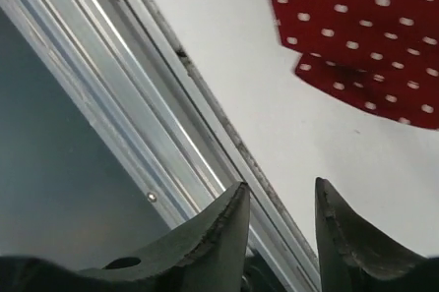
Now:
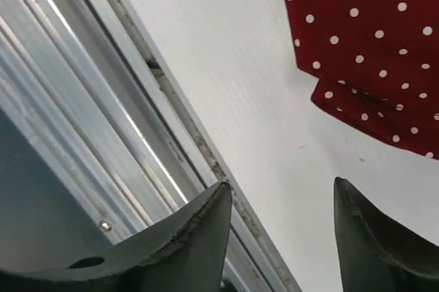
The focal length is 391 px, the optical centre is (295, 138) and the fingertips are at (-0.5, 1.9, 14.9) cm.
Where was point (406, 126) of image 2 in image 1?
[381, 94]
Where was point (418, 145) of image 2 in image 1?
[394, 112]
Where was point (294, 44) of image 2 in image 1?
[275, 24]
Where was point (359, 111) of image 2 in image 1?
[334, 81]
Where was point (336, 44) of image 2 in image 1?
[307, 21]
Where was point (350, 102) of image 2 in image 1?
[326, 74]
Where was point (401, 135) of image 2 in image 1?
[376, 103]
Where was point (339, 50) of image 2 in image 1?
[310, 26]
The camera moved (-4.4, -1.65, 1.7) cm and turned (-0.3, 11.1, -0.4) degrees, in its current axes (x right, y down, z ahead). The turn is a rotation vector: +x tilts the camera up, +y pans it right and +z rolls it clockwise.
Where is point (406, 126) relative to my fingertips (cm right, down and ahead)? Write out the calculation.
In image 1: (381, 94)
Lens distortion: small
Corrected for the turn = (381, 94) rotated by (0.3, -11.1, 0.4) degrees = (304, 93)
Parallax in x = 304 - 406 = -102 px
Pixels from centre = 304 - 295 = 9 px
Depth = (focal length * move right - pixels from centre * move ahead) / parallax = (391 * (-4.4) - 9 * 1.7) / (-102) = (-1720.4 - 15.3) / (-102) = -1735.7 / (-102) = 17.0 cm
Right of the camera = (x - centre x) * depth / focal length = (406 - 295) * 17.0 / 391 = 4.8 cm
Down from the camera = (y - centre y) * depth / focal length = (126 - 138) * 17.0 / 391 = -0.5 cm
Offset = (right, down, depth) - fingertips = (4.8, -0.5, 17.0) - (-0.5, 1.9, 14.9) = (5.3, -2.4, 2.1) cm
Between the fingers? no
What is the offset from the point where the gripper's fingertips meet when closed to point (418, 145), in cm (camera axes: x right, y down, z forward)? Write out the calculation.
In image 1: (394, 112)
Lens distortion: small
Corrected for the turn = (394, 112) rotated by (0.3, -11.1, 0.4) degrees = (316, 111)
Parallax in x = 316 - 418 = -102 px
Pixels from centre = 316 - 295 = 21 px
Depth = (focal length * move right - pixels from centre * move ahead) / parallax = (391 * (-4.4) - 21 * 1.7) / (-102) = (-1720.4 - 35.7) / (-102) = -1756.1 / (-102) = 17.2 cm
Right of the camera = (x - centre x) * depth / focal length = (418 - 295) * 17.2 / 391 = 5.4 cm
Down from the camera = (y - centre y) * depth / focal length = (145 - 138) * 17.2 / 391 = 0.3 cm
Offset = (right, down, depth) - fingertips = (5.4, 0.3, 17.2) - (-0.5, 1.9, 14.9) = (5.9, -1.6, 2.3) cm
Between the fingers? no
